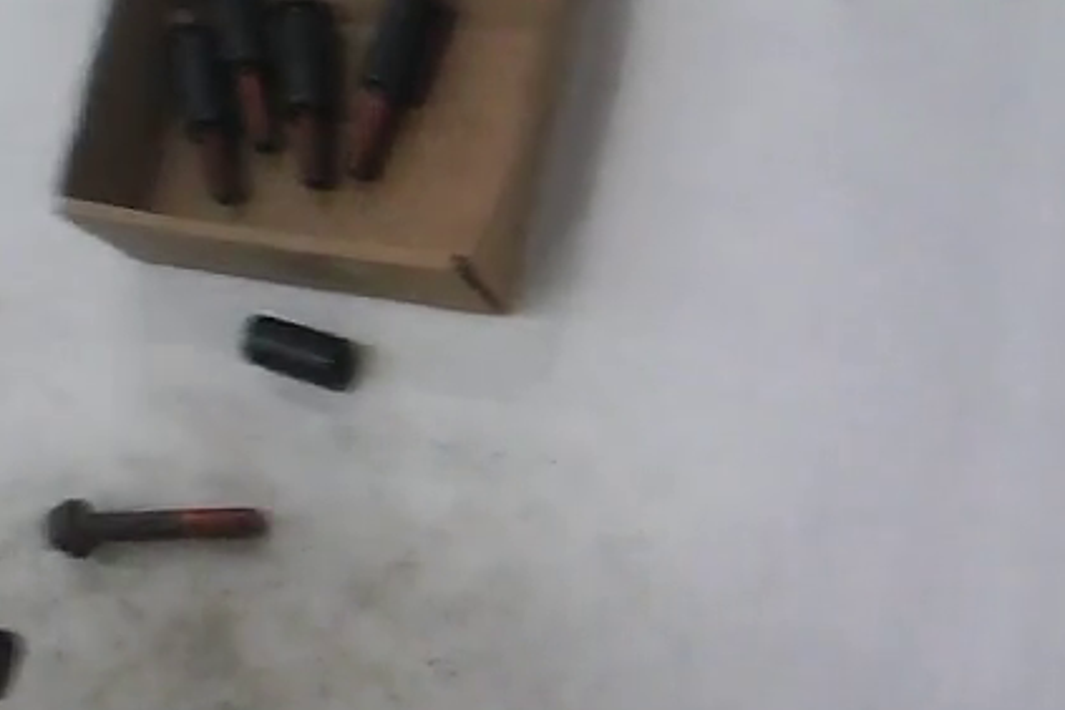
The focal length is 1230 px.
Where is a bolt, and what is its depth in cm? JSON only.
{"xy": [162, 529], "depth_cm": 40.9}
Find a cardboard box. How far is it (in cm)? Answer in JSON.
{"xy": [278, 245], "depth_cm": 38.8}
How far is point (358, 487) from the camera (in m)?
0.400
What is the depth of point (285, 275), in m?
0.418
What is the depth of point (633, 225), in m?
0.394
